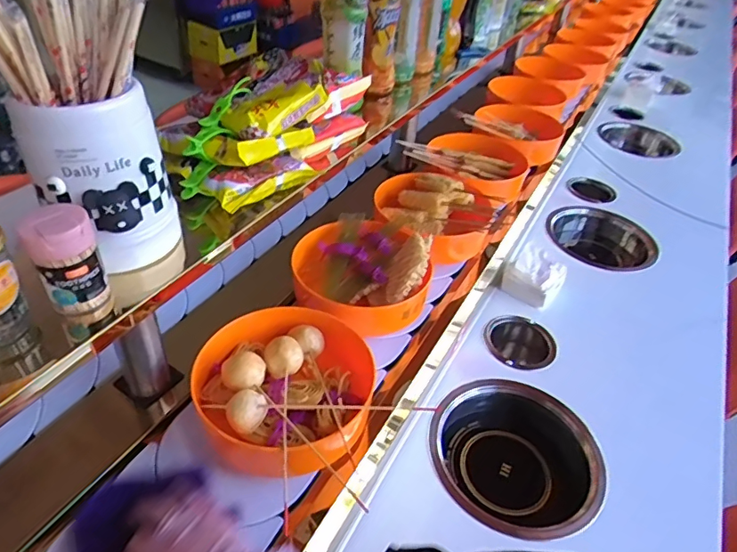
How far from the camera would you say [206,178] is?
56.0cm

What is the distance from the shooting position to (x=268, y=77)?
0.619 m

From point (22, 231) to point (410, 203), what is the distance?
59.9 centimetres

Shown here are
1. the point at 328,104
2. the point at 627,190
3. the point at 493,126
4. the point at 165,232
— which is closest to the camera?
the point at 165,232

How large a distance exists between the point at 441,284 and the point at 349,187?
1.076ft

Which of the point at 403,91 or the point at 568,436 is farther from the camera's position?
the point at 403,91

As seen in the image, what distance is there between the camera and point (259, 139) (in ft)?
1.766

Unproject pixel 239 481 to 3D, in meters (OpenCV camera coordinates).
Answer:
(-0.135, 0.216, 0.546)

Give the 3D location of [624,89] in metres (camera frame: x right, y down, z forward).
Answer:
(0.853, -0.622, 1.732)

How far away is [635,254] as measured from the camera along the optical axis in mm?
1184

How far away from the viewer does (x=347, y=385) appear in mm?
590

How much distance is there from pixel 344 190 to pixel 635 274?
59.8 cm

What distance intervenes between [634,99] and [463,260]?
1.248 metres

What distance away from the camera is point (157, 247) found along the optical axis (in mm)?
509

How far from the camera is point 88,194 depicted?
16.88 inches

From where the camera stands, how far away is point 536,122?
3.850 feet

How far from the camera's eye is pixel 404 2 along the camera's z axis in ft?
2.707

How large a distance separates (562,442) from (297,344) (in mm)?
426

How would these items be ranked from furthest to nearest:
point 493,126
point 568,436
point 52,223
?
point 493,126, point 568,436, point 52,223

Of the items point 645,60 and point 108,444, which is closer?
point 108,444

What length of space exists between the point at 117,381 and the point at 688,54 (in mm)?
2427

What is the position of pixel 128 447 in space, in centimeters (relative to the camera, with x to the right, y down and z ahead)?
(-27.5, 19.7, 59.6)

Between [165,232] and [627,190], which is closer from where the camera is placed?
[165,232]
